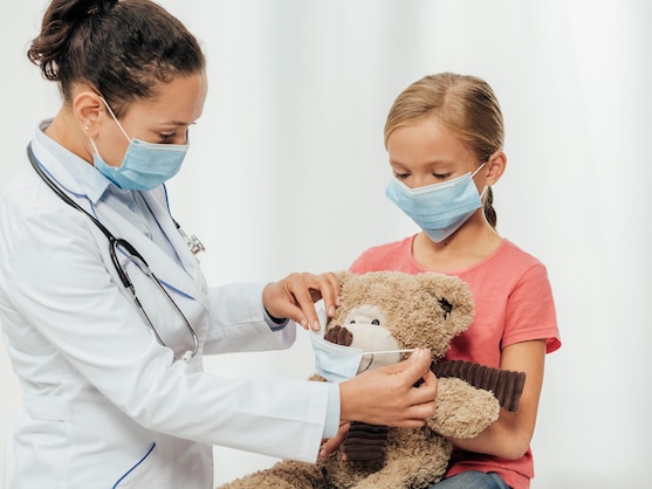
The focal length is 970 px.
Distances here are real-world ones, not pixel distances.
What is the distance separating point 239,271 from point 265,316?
1.02 metres

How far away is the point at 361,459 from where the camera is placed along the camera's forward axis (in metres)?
1.74

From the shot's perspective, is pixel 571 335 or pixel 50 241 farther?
pixel 571 335

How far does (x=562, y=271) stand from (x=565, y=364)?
10.9 inches

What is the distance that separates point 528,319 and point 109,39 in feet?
3.01

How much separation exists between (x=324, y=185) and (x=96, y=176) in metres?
1.32

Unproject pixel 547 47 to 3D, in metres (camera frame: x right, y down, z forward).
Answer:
(0.67, -0.60, 2.94)

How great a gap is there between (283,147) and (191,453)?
1.39m

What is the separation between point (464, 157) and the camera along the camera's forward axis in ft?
6.26

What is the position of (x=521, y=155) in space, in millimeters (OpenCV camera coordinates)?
(591, -271, 2945)

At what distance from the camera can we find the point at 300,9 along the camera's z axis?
10.1ft

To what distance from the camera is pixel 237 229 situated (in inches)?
124

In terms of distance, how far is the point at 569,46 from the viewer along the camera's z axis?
293cm

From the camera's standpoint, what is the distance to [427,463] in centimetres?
173

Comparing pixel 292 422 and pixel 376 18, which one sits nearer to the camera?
pixel 292 422

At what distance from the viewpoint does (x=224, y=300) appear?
216 centimetres

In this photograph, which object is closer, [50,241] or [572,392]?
[50,241]

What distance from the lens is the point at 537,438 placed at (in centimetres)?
289

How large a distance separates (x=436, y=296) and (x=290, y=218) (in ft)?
4.59

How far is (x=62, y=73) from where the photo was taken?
69.3 inches

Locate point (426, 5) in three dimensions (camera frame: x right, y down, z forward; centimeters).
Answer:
(31, -74, 300)
